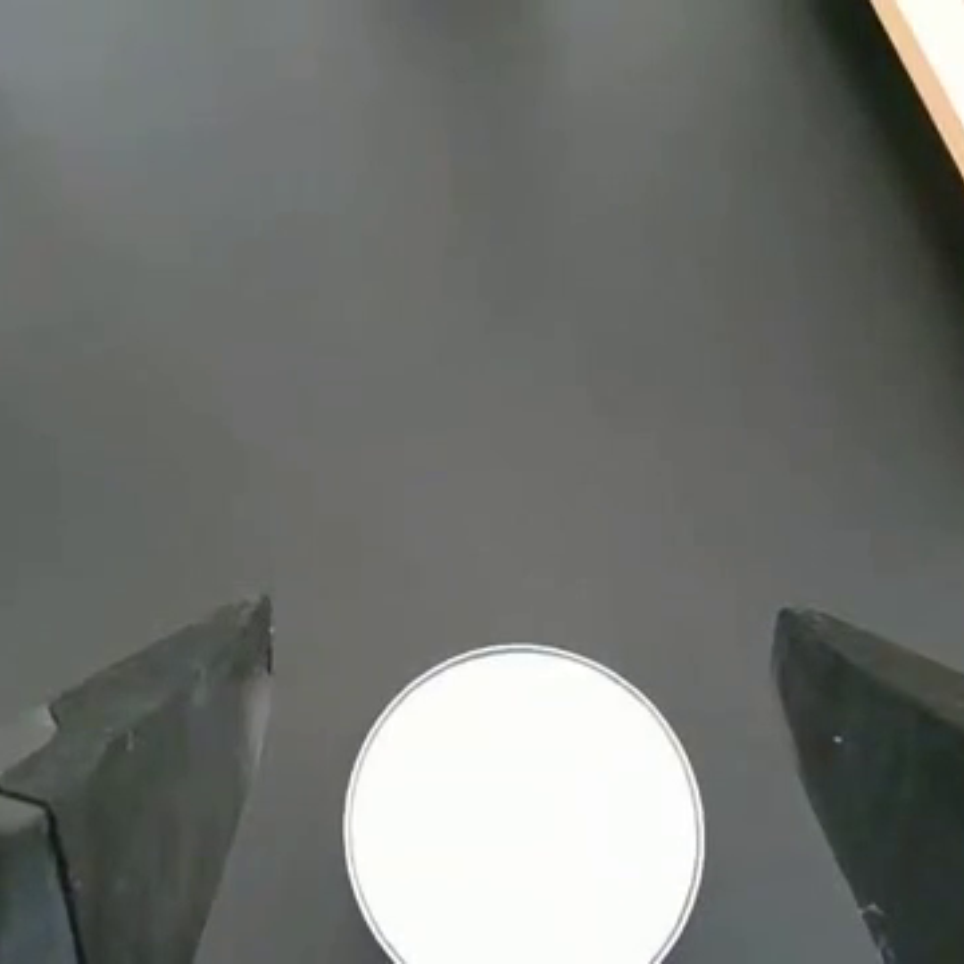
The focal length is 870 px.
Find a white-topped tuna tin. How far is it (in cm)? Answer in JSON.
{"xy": [523, 801], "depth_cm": 20.8}
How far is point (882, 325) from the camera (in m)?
0.305
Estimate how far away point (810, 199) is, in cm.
33.6
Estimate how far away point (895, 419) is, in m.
0.287
